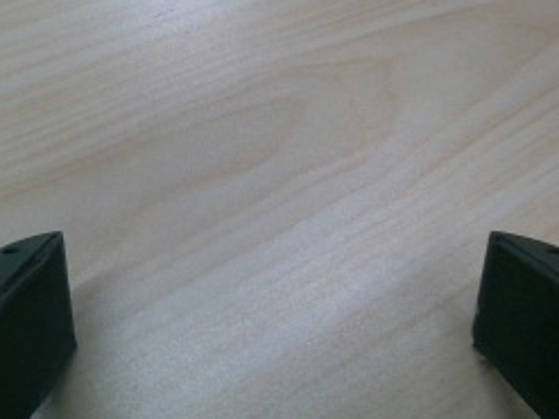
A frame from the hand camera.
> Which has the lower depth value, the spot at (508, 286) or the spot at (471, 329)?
the spot at (508, 286)
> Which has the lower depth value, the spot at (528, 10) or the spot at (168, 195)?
the spot at (168, 195)
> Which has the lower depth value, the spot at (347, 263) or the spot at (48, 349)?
the spot at (48, 349)
